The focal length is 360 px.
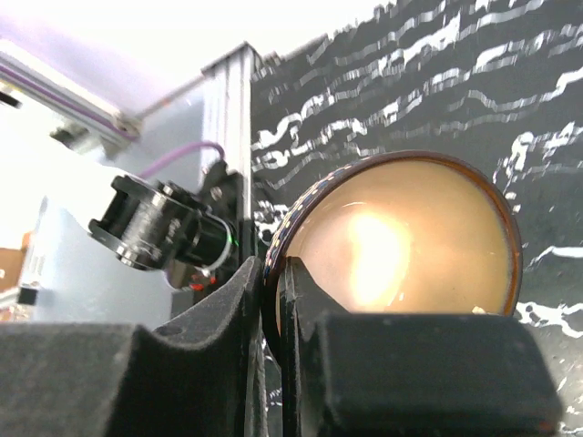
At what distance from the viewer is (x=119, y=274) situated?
530 millimetres

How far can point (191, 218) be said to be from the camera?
1.129 feet

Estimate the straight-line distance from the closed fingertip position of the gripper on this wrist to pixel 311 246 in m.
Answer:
0.022

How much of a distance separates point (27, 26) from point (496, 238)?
641 mm

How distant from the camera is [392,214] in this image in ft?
0.536

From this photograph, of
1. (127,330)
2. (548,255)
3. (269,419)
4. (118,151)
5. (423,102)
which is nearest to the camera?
(127,330)

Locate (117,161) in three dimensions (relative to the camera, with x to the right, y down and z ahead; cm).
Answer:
(-32.1, -11.1, 65.7)

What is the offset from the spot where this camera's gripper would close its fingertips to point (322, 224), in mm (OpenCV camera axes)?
(22, -16, 13)

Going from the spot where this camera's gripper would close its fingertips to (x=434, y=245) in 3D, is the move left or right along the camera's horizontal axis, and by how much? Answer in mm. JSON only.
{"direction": "right", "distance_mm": 72}

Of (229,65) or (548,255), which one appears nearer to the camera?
(548,255)

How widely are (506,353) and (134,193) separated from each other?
0.333 metres

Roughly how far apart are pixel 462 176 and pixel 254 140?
14.05 inches

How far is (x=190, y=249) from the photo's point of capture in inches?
14.49

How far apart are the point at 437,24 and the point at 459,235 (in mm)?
322

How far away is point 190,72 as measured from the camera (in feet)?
1.944

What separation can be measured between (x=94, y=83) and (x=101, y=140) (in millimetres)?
109

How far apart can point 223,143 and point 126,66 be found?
0.234 m

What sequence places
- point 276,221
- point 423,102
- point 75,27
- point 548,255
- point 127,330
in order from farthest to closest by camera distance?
point 75,27
point 276,221
point 423,102
point 548,255
point 127,330

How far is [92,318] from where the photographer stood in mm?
532

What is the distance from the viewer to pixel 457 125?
0.330 m

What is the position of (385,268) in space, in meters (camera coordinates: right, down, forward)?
(0.044, 0.022, 0.167)

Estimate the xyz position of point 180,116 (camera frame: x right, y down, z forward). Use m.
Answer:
(-0.184, -0.174, 0.591)

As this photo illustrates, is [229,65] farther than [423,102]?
Yes

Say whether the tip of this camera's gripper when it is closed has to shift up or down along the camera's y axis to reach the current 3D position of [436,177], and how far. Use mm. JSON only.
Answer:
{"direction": "up", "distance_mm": 35}

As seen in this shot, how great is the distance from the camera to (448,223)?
0.156 meters

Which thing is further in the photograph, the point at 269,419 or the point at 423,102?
the point at 423,102

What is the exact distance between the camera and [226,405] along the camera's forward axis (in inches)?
2.57
